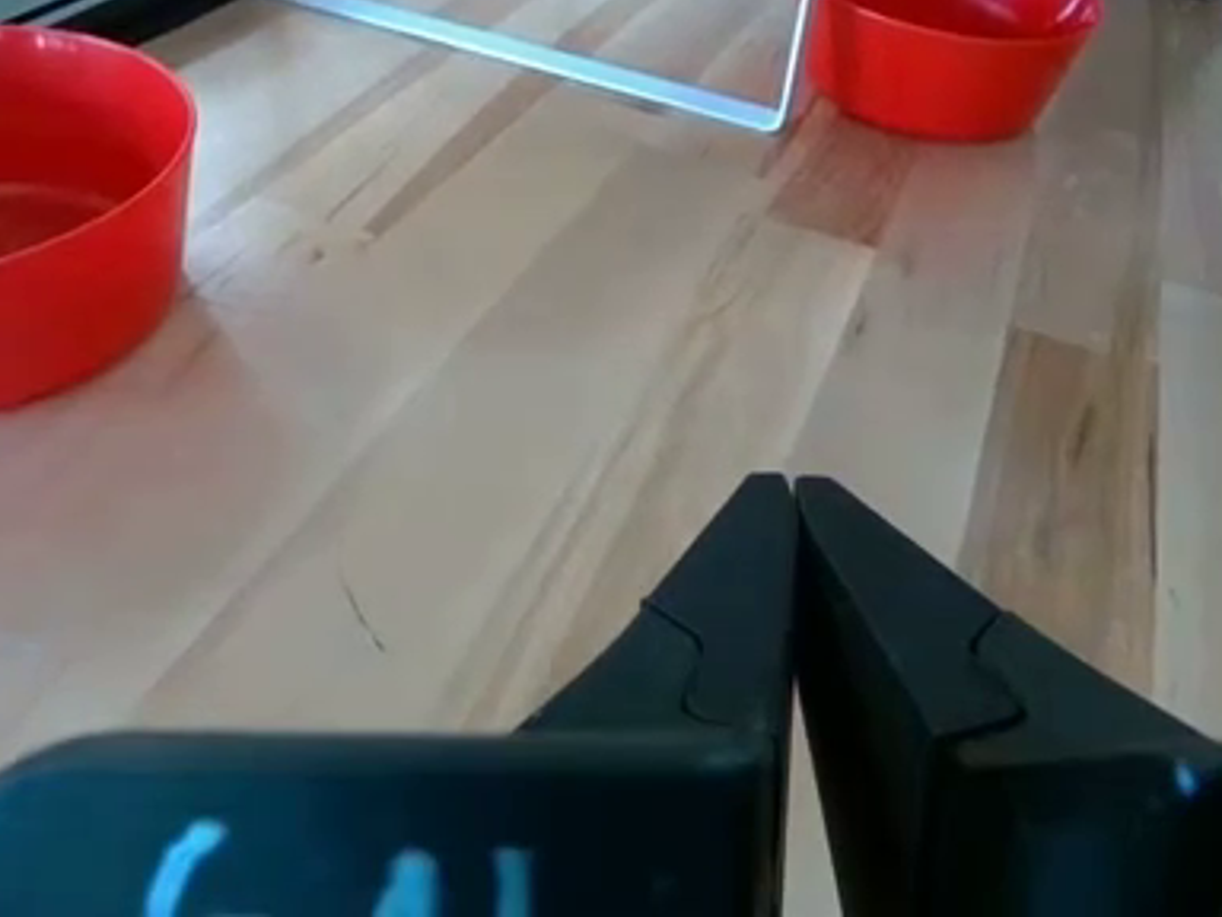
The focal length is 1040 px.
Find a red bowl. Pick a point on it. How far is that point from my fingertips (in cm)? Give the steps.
Where the fingertips would meet: pixel (806, 537), depth ≈ 11.0 cm
Red bowl: pixel (934, 58), depth ≈ 34.2 cm
Ahead = object depth - fingertip depth = 34.2 - 11.0 = 23.2 cm
Right of the fingertips ≈ 6.4 cm
Down from the fingertips ≈ -11.8 cm
Total distance = √(ahead² + right² + down²) = √(23.2² + 6.4² + (-11.8)²) = 26.8 cm
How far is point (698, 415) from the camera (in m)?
0.251
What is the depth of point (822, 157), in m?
0.354
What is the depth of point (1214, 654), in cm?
21.5
